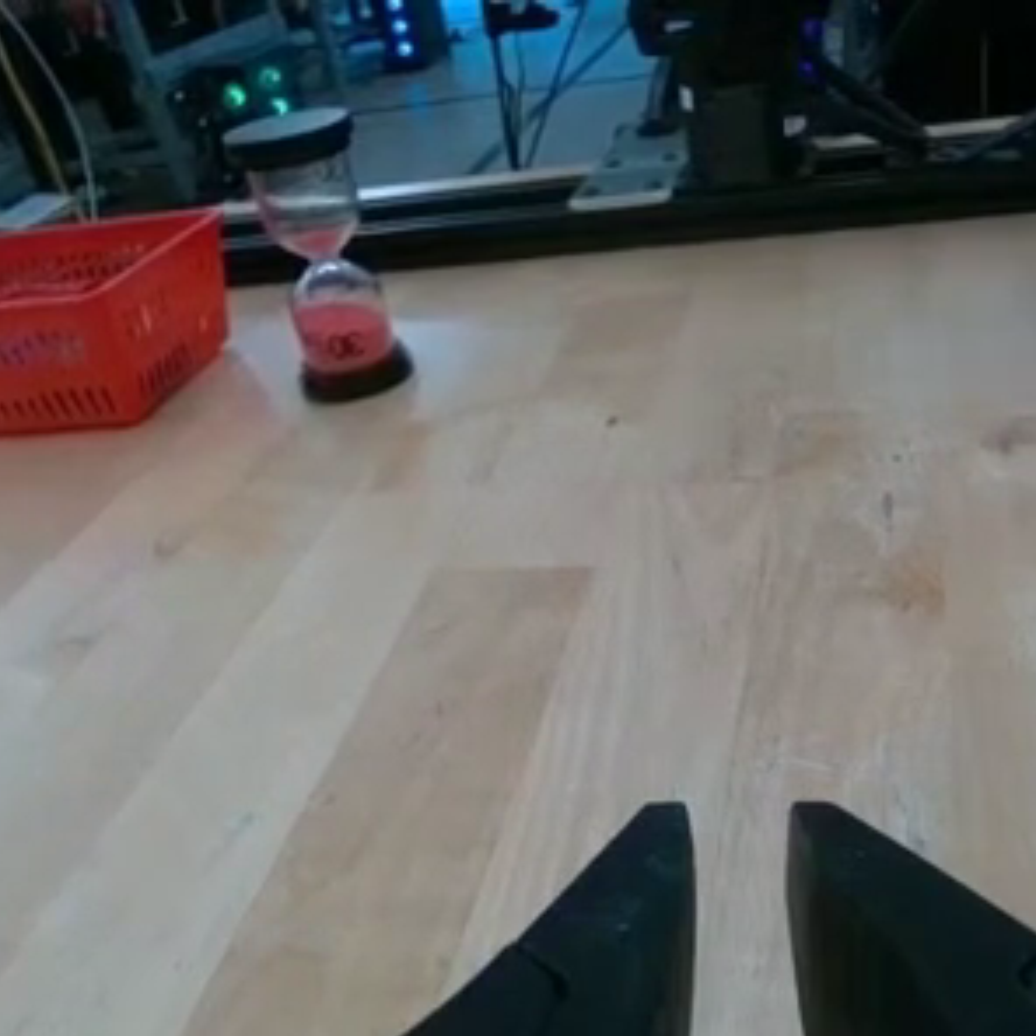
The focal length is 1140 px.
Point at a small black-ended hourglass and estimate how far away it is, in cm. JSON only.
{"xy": [285, 145], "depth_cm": 39.4}
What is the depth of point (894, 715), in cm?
24.8
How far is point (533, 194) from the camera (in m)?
0.580
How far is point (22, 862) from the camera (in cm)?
25.0
